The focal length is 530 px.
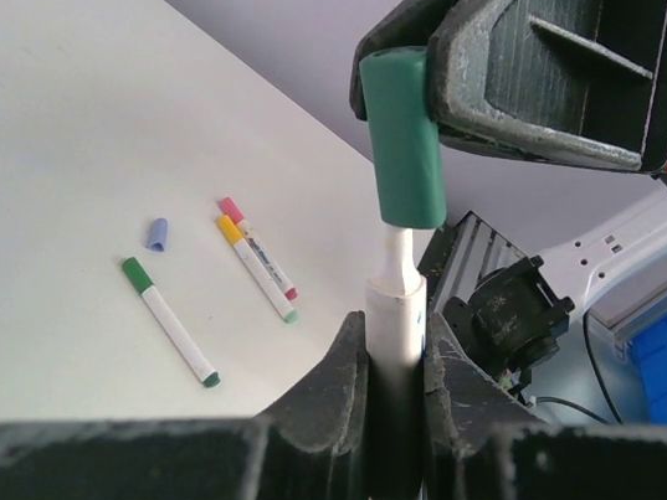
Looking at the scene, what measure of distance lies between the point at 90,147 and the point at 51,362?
0.724 feet

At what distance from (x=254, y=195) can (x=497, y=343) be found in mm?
296

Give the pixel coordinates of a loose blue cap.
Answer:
(157,233)

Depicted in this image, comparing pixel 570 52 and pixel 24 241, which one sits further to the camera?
pixel 24 241

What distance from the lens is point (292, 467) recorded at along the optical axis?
0.043m

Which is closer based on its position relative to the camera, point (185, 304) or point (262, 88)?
point (185, 304)

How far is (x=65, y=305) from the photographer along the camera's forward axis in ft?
1.325

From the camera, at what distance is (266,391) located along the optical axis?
0.434 m

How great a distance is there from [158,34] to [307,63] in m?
0.190

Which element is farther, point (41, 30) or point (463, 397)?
point (41, 30)

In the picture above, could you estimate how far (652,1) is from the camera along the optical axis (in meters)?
0.127

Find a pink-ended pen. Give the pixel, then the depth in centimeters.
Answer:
(271,261), 51.7 centimeters

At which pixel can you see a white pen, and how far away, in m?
(395, 302), 0.104 m

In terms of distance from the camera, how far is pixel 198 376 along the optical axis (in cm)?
41.4

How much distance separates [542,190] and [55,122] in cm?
59.4

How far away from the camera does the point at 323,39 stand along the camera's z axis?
0.735m

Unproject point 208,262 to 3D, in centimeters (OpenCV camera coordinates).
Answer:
(-10.9, 1.1, 49.3)

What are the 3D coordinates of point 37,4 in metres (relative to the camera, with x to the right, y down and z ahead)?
(-0.308, -0.260, 0.611)

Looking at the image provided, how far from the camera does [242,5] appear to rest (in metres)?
0.755

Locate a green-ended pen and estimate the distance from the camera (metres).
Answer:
[169,320], 0.429 metres

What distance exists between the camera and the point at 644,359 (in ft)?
2.398
